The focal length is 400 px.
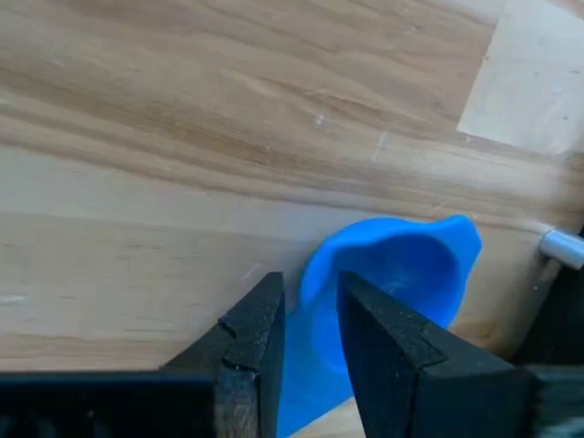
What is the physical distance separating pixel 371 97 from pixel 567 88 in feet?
0.270

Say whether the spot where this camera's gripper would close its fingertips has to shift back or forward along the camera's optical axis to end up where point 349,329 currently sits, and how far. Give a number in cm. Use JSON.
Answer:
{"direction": "back", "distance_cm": 1.8}

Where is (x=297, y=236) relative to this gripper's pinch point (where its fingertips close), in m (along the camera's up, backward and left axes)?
(0.013, -0.018, 0.005)

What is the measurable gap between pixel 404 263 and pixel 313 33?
0.239ft

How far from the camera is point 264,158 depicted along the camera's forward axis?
0.113 metres

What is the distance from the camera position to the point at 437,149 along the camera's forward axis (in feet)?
0.442

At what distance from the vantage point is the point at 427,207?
0.143 meters

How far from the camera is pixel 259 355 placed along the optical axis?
61mm

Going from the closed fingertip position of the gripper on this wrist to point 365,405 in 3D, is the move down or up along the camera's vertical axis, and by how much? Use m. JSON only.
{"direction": "down", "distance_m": 0.021}

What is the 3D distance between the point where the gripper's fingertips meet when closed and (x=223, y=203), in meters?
0.035

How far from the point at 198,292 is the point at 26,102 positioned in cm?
6.8

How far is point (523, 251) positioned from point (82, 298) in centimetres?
17.3

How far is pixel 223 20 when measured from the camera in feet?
0.311

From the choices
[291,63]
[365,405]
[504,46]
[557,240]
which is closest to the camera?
[365,405]

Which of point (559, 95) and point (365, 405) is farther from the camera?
point (559, 95)

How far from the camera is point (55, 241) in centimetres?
9.9

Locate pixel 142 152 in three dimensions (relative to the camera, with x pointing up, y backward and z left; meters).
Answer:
(0.017, -0.099, 0.038)

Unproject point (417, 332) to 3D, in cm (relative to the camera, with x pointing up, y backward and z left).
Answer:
(-2.0, -7.1, -2.2)

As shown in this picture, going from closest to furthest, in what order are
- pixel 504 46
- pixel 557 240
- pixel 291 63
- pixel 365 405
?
pixel 365 405, pixel 291 63, pixel 504 46, pixel 557 240

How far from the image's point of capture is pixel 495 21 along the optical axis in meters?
0.124

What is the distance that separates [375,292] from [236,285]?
51 mm

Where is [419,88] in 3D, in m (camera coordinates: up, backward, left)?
(0.040, -0.123, -0.039)

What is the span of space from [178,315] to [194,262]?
0.019 meters

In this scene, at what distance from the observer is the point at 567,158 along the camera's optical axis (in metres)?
0.161

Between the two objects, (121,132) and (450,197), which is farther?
(450,197)

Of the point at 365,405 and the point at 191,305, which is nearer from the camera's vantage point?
the point at 365,405

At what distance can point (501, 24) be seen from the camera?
12.5 cm
